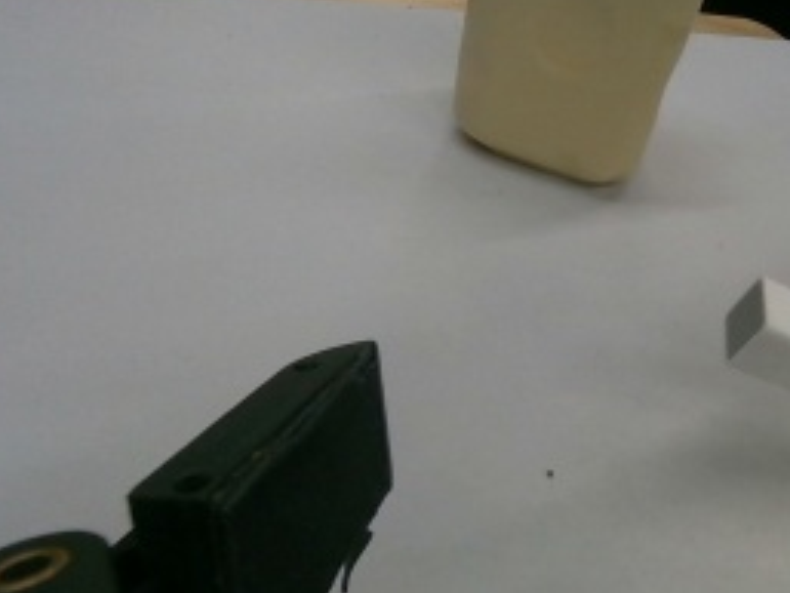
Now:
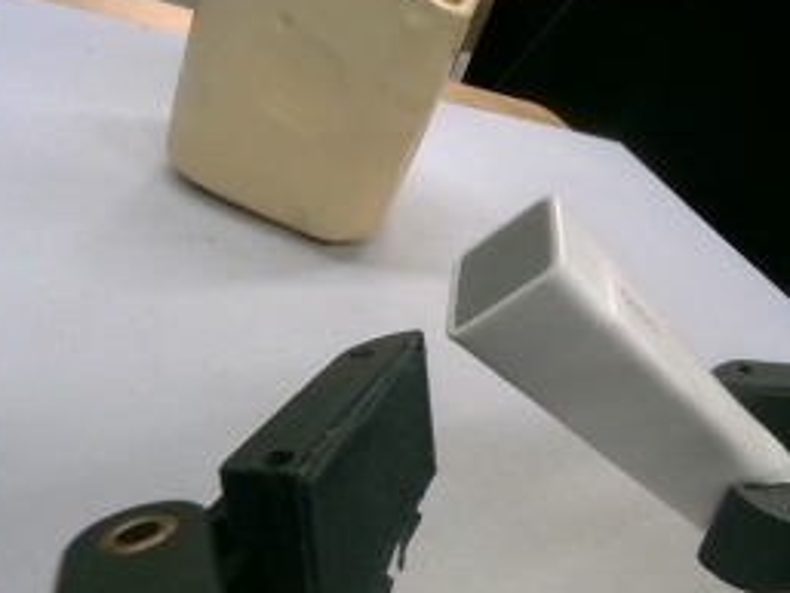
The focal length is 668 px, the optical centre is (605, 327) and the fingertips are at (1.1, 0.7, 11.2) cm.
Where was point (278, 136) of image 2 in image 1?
[550, 87]
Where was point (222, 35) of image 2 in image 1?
out of view
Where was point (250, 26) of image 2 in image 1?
out of view
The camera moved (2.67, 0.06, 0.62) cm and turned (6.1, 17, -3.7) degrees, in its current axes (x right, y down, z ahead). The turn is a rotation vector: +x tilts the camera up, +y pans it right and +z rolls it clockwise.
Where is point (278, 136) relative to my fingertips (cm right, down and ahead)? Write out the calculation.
Same point in image 1: (550, 87)
Lens distortion: small
With the camera's turn undone = (550, 87) rotated by (-6.1, -17, 3.7) degrees = (359, 142)
Parallax in x = 359 - 278 = 81 px
Pixels from centre = 359 - 605 = -246 px
Depth = (focal length × move right - pixels from centre × move ahead) / parallax = (668 × 2.67 - (-246) × 0.62) / 81 = (1783.56 - (-152.52)) / 81 = 1936.08 / 81 = 23.9 cm
Right of the camera ≈ -11.8 cm
Down from the camera ≈ -6.9 cm
From the fingertips = (right, down, depth) - fingertips = (-11.8, -6.9, 23.9) - (1.1, 0.7, 11.2) = (-12.9, -7.6, 12.7) cm
Between the fingers? no
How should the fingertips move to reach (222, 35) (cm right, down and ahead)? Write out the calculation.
Same point in image 1: out of view, so can't triangulate
Estimated depth ≈ 21.7 cm
Right of the camera ≈ -12.6 cm
Down from the camera ≈ -9.6 cm
From the fingertips = (right, down, depth) - fingertips = (-12.6, -9.6, 21.7) - (1.1, 0.7, 11.2) = (-13.7, -10.3, 10.5) cm
Between the fingers? no
